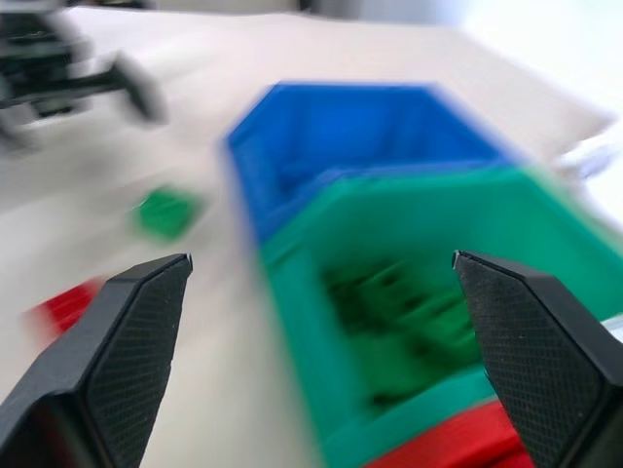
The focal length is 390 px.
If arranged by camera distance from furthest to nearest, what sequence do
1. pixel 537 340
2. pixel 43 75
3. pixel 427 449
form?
pixel 43 75 > pixel 427 449 > pixel 537 340

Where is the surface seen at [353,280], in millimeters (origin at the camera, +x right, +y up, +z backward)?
(29, -29, -236)

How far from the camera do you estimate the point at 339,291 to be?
0.767ft

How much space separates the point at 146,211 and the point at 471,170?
0.21 metres

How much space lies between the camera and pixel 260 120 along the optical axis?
28.5 centimetres

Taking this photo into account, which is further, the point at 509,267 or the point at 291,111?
the point at 291,111

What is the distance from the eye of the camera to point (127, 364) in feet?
0.21

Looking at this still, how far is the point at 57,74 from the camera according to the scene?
0.876ft

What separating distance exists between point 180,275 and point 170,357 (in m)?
0.02

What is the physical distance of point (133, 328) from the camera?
6.7cm

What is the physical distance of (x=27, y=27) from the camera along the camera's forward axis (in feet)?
0.82

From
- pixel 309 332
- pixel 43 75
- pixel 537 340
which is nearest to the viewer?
pixel 537 340

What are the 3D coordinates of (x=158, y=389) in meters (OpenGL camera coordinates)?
(-0.030, -0.032, -0.078)

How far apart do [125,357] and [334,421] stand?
118 mm

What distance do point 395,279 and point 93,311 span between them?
0.625ft

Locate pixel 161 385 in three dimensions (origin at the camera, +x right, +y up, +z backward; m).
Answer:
(-0.030, -0.031, -0.079)

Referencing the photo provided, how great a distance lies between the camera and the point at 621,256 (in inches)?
8.16

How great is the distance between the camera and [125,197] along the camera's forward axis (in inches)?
11.70

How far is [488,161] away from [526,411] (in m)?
0.24

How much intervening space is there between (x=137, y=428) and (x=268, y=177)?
0.21 meters

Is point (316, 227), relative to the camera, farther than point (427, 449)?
Yes

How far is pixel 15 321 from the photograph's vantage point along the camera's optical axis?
0.691ft

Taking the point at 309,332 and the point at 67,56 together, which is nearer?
the point at 309,332
